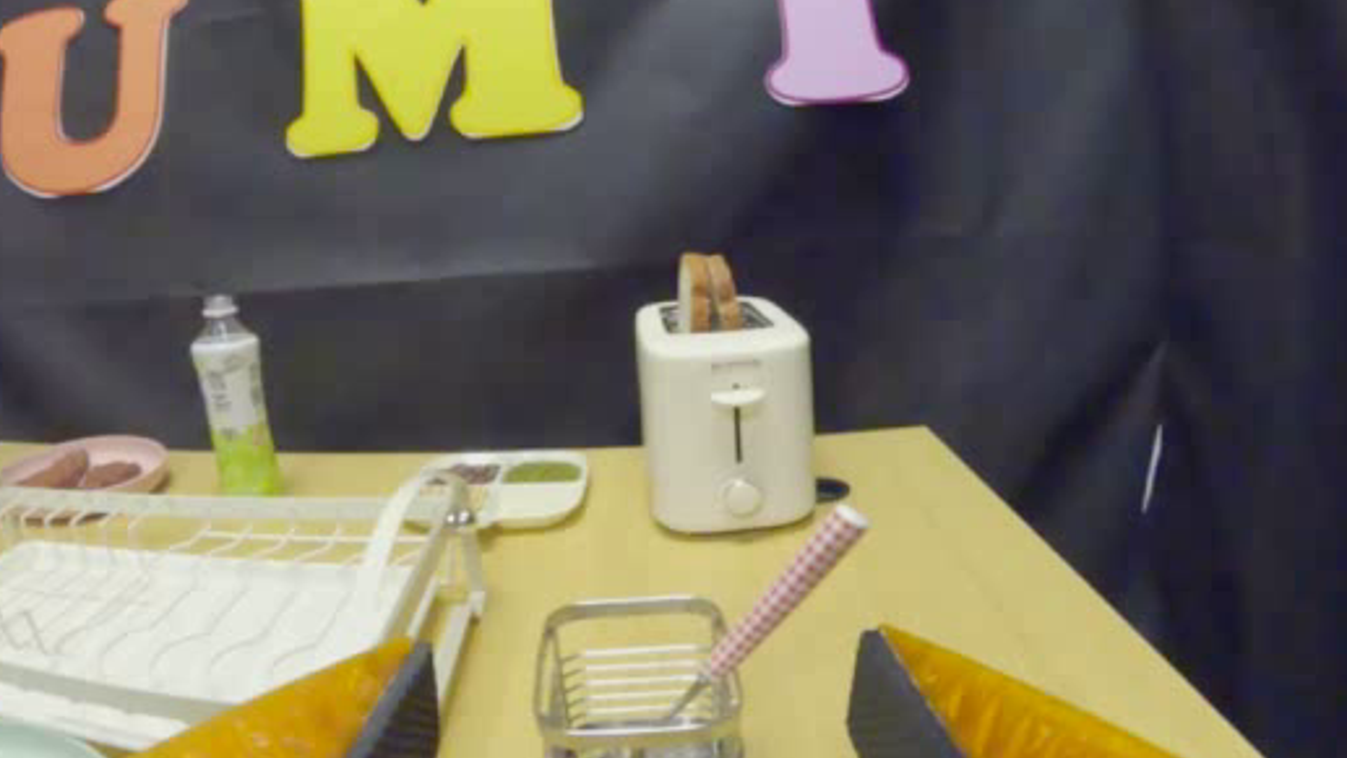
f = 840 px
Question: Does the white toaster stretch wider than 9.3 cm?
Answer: yes

